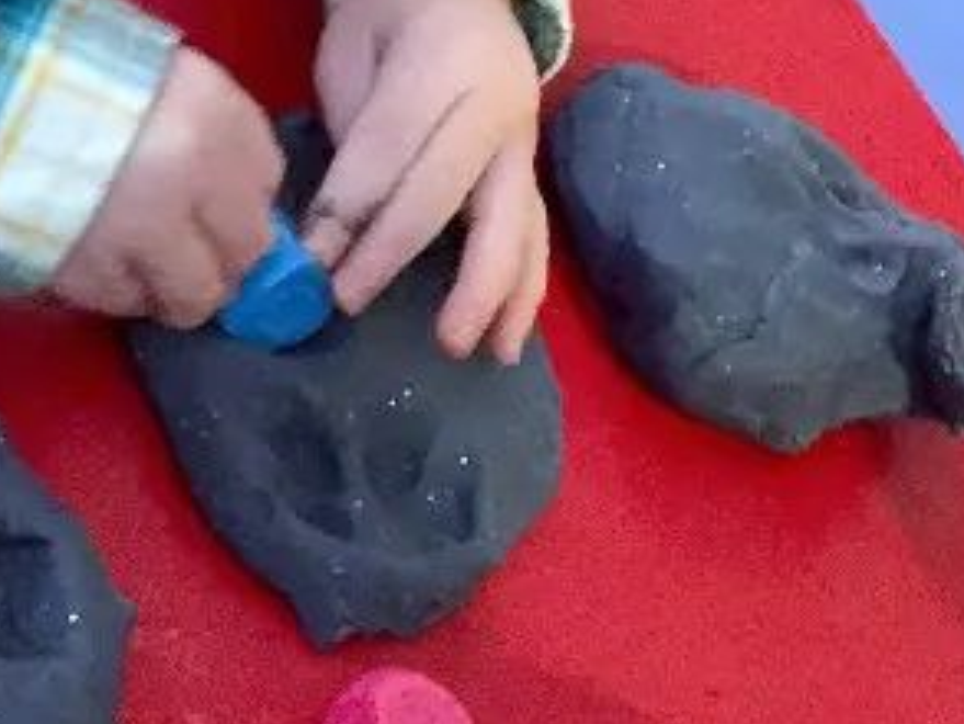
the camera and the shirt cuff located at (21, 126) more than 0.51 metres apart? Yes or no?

Yes.

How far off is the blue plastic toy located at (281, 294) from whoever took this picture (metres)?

The camera is 0.720 metres from the blue plastic toy located at (281, 294).

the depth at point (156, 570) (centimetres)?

About 71.6 centimetres.

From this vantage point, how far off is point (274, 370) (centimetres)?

Maybe 72.7 centimetres.

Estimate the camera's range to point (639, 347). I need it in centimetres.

79.4 centimetres from the camera.

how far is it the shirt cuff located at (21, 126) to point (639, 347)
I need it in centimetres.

Just about 17.2 centimetres.

